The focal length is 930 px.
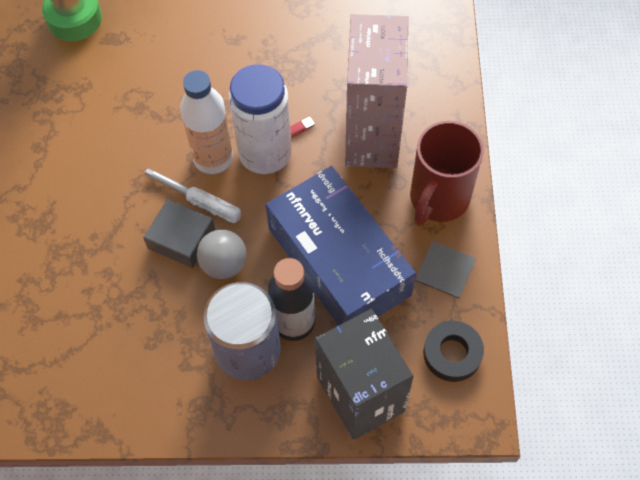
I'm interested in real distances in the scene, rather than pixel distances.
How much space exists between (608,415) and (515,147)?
57.3 cm

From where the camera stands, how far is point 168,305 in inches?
42.35

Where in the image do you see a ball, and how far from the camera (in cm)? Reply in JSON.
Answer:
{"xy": [221, 254], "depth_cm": 104.4}

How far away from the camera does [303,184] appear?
3.511ft

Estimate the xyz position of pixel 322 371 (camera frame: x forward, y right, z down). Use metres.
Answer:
(0.976, 0.003, 0.138)

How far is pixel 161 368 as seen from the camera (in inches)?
41.02

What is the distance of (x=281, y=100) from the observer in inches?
40.89

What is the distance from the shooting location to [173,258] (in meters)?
1.095

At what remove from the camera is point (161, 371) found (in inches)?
40.96

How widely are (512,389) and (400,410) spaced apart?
0.131 m

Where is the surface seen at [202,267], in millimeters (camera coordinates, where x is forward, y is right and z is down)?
(1060, -134, 31)

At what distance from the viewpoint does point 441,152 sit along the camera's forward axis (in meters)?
1.112

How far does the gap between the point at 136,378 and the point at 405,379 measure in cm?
31.9

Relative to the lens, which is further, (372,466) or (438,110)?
(372,466)

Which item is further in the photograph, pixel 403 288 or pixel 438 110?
pixel 438 110

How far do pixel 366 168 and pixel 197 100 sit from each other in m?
0.238

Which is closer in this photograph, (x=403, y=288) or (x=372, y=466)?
(x=403, y=288)

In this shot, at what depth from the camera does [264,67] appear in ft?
3.438
